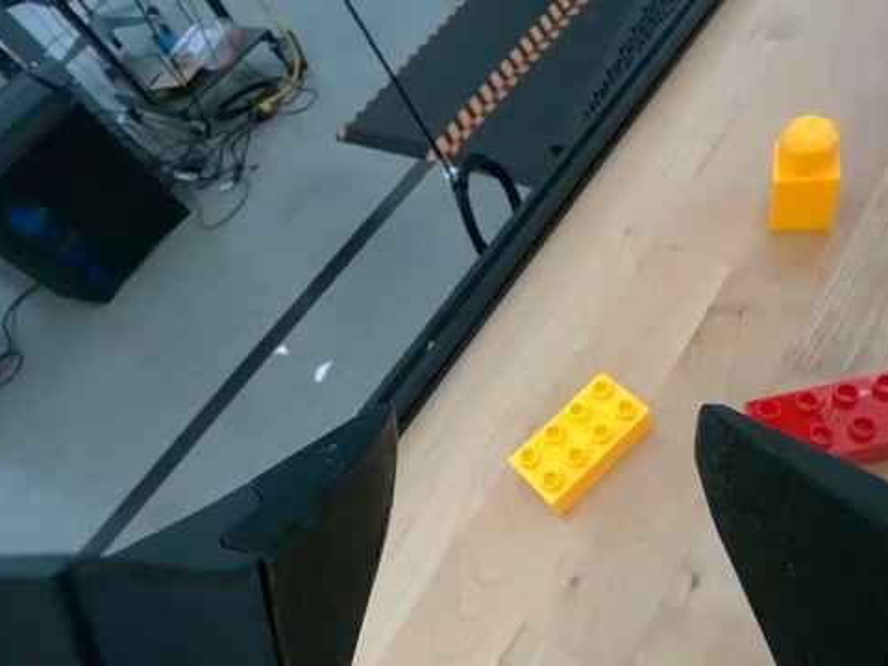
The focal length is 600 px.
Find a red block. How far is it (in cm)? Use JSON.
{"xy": [857, 417], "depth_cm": 24.5}
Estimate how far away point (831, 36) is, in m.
0.40
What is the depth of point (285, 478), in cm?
7.7
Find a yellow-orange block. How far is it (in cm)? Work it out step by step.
Position in the image: (807, 163)
Opposite edges: (805, 117), (805, 230)
Size in pixels = 230 - 117 = 113 px
True size: about 6.0 cm
Distance from the camera = focal length * true size / size in pixels = 600 * 6.0 / 113 = 31.9 cm
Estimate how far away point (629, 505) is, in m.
0.28
